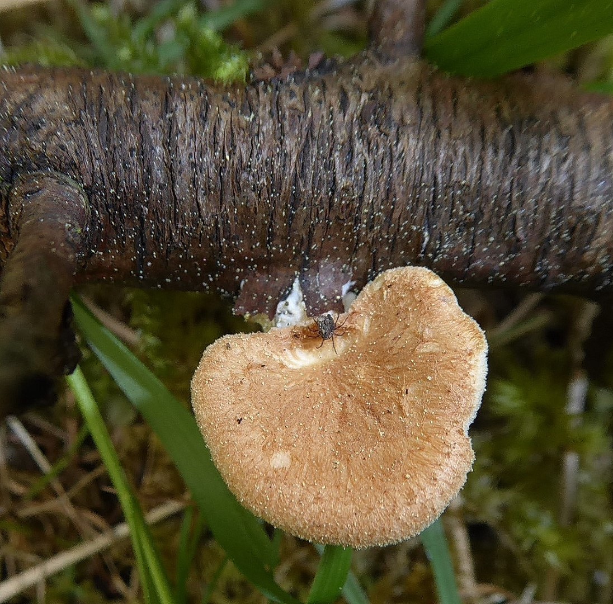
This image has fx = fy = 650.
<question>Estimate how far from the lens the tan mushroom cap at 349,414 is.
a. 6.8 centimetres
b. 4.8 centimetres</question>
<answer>a</answer>
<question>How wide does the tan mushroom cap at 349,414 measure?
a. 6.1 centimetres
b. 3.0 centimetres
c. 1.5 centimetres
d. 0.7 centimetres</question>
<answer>b</answer>
